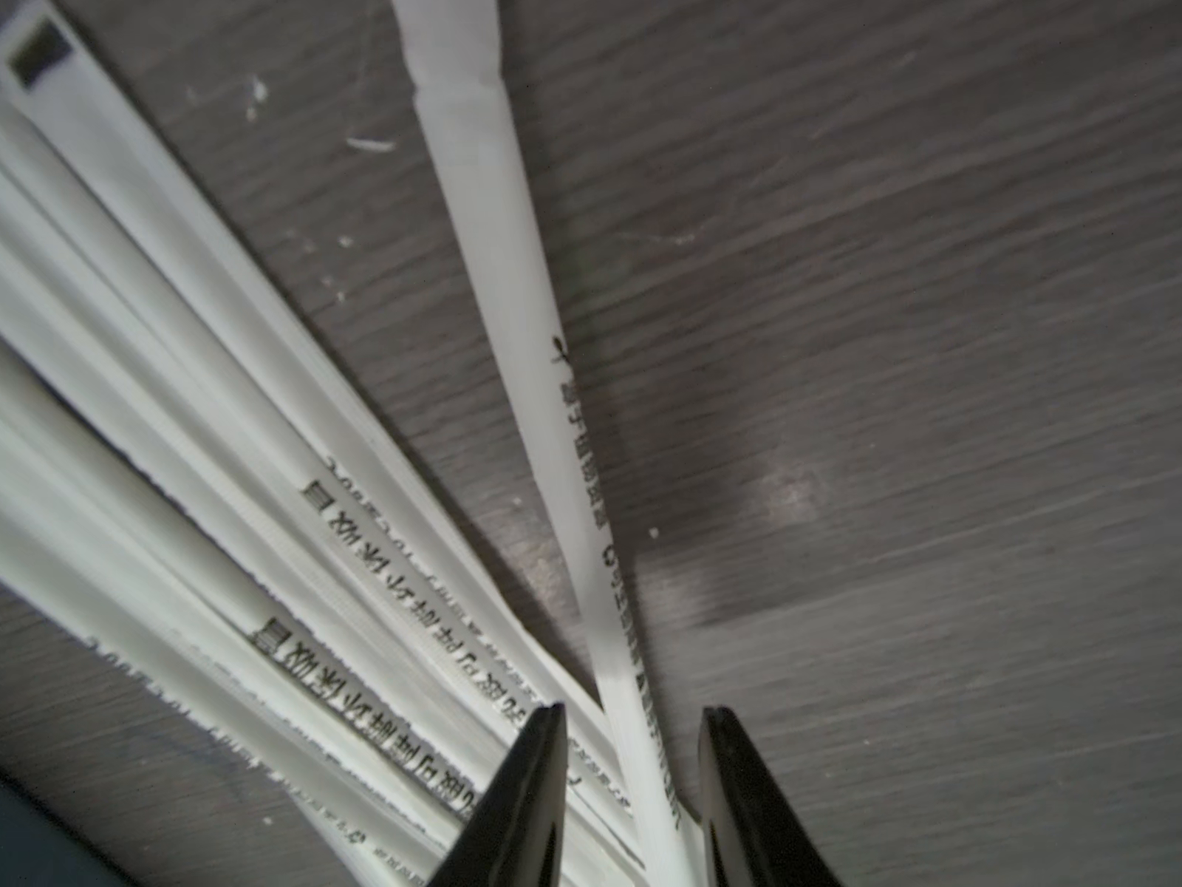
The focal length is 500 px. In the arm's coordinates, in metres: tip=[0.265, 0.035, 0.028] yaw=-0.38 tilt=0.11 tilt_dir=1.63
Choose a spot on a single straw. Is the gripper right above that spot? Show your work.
Single straw: pixel (528, 307)
Where the gripper would land: (654, 652)
Offset right in the picture ≈ -0.022 m
Offset up in the picture ≈ 0.072 m
Picture right, in the arm's axes = (cos(yaw), sin(yaw)) = (cos(-0.38), sin(-0.38)) = (0.929, -0.371)
Picture up, in the arm's axes = (-sin(yaw), cos(yaw)) = (0.371, 0.929)
Move = offset right × picture right + offset up × picture up = -0.022 × (0.929, -0.371) + 0.072 × (0.371, 0.929) = (0.006, 0.075) m
Target = tip + move = (0.265, 0.035) + (0.006, 0.075) = (0.271, 0.110) m
Distance to move = √(0.006² + 0.075²) = 0.075 m
Lined up (within 0.02 m)? 0.075 ≥ 0.02, so no
